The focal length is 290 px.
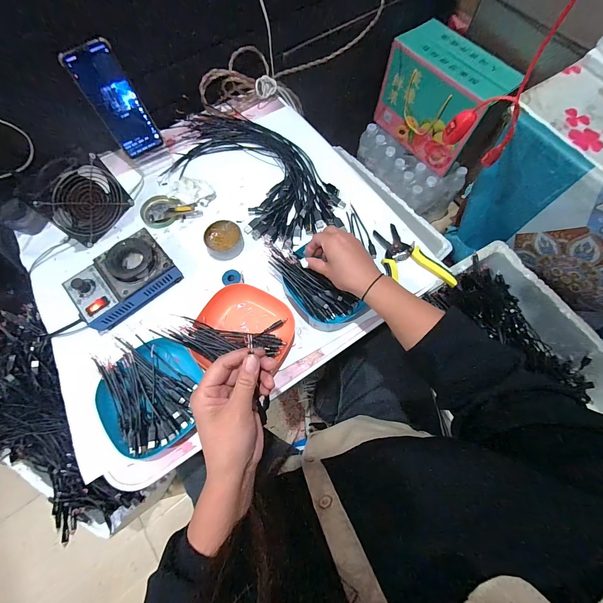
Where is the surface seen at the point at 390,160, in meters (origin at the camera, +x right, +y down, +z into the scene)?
(0.298, -0.471, 0.956)

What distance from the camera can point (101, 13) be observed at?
1.520 ft

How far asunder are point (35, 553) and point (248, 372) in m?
1.329

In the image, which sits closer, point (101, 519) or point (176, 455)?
point (176, 455)

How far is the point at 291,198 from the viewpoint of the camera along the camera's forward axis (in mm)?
524

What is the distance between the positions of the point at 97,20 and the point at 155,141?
17.9 centimetres

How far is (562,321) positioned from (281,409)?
77.1 centimetres

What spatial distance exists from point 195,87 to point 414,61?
570mm

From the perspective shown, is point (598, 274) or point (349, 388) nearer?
point (349, 388)

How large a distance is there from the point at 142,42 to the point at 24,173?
31.3cm

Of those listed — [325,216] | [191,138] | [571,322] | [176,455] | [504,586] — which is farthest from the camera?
[571,322]

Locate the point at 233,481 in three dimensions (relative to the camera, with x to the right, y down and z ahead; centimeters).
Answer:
(-6.3, 16.7, 26.6)

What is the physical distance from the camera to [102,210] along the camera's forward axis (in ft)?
1.614

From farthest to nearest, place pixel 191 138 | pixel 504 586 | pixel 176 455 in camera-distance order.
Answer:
pixel 191 138 > pixel 176 455 > pixel 504 586

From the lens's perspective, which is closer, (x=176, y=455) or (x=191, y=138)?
(x=176, y=455)

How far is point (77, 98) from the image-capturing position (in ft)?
1.647

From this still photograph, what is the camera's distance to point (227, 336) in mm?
430

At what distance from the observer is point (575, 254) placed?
0.633 metres

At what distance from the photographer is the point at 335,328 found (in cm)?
45.3

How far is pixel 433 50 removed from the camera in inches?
29.26

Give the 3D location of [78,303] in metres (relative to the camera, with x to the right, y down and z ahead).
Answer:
(-0.335, 0.003, 0.430)

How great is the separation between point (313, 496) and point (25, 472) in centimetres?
75.2

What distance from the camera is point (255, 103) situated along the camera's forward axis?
0.630m
